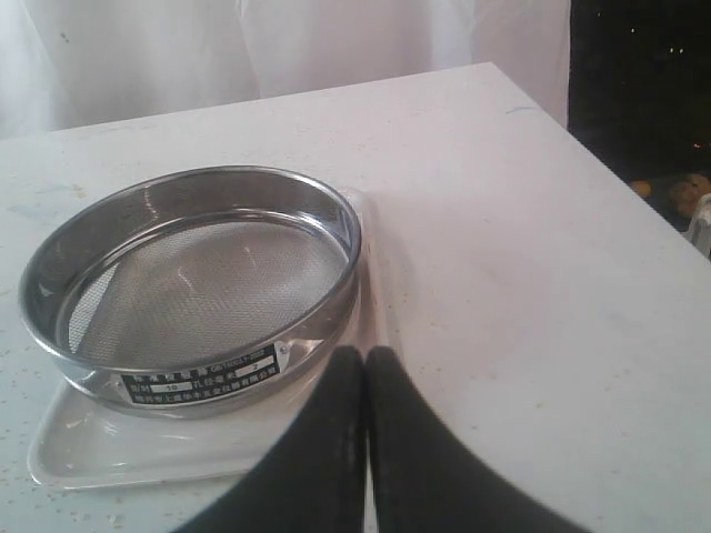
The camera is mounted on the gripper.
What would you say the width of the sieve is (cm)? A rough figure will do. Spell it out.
Nineteen centimetres.
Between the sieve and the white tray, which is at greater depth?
The sieve.
